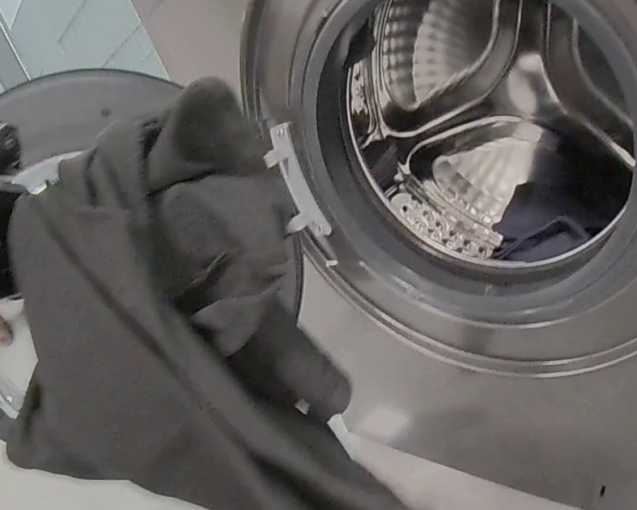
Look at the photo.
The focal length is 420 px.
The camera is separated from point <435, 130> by 66.9 centimetres.
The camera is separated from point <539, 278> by 40.1 centimetres.
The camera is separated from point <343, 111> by 47.7 centimetres.
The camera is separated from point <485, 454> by 49.9 centimetres.
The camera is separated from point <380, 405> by 60.0 centimetres.
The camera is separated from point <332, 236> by 49.7 centimetres.
